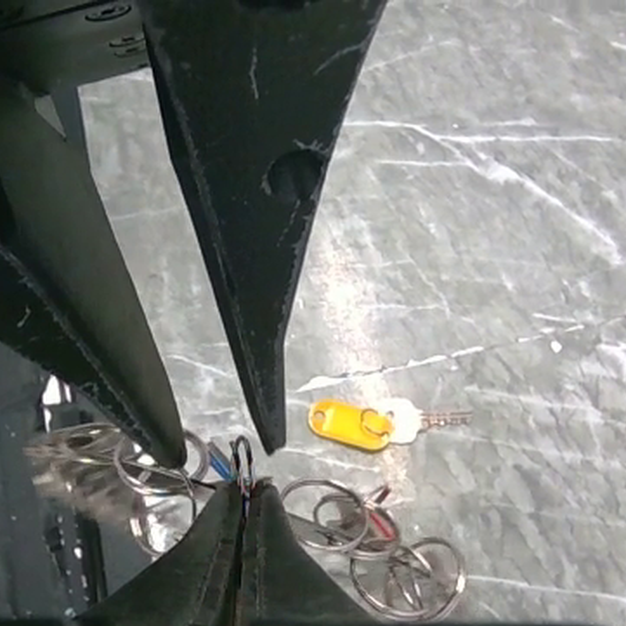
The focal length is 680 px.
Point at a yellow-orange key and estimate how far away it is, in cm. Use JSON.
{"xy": [354, 425], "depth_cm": 38.9}
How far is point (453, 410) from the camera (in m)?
0.392
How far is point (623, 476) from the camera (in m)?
0.375
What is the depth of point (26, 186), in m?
0.095
